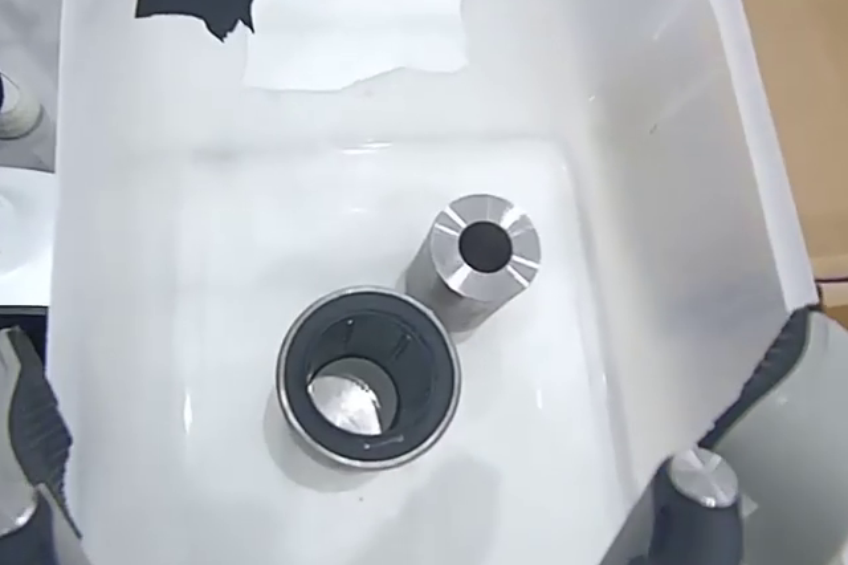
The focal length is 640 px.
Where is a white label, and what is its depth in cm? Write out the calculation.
Position in the image: (363, 32)
Edges: (248, 41), (463, 21)
Apparent span = √((463 - 248)² + (41 - 21)²) = 216 px
Physical span ≈ 7.1 cm
Depth = focal length × physical span / apparent span = 640 × 7.1 / 216 = 21.0 cm
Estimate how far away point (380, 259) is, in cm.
25.9
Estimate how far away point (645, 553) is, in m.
0.078
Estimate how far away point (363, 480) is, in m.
0.235
